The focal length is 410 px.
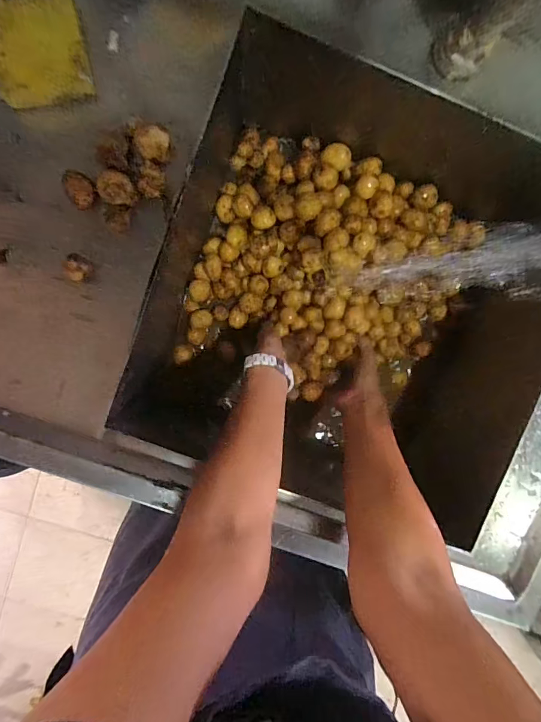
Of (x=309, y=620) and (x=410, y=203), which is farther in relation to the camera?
(x=410, y=203)

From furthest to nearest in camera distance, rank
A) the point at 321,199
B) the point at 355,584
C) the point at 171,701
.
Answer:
1. the point at 321,199
2. the point at 355,584
3. the point at 171,701

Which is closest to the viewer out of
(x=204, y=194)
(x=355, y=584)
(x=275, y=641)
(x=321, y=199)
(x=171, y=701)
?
(x=171, y=701)

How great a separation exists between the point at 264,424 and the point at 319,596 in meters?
0.21

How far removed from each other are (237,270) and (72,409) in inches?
11.29

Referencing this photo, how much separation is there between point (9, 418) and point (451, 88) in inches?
19.18

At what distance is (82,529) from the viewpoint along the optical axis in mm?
1201

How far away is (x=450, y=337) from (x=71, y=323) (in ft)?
1.60

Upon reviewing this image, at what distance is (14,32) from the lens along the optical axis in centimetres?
32.2

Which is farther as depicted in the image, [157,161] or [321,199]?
[321,199]

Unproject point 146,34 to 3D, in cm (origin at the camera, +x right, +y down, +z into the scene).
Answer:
(-10.3, -27.0, 35.7)

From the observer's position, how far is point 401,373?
2.043 ft

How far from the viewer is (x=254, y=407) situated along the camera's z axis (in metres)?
0.39

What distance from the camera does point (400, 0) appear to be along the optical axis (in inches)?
14.36

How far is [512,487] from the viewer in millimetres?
405

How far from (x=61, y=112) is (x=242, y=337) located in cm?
32.1

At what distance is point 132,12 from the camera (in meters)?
0.35

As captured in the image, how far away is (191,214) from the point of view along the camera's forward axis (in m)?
0.56

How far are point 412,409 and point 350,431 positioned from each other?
0.21 m

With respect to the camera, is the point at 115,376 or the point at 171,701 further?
the point at 115,376

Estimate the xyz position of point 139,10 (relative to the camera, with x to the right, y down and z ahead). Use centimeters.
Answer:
(-10.8, -28.6, 35.3)

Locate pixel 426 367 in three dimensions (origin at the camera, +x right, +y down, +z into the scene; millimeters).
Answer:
(229, 12, 611)

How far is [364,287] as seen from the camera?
1.760ft
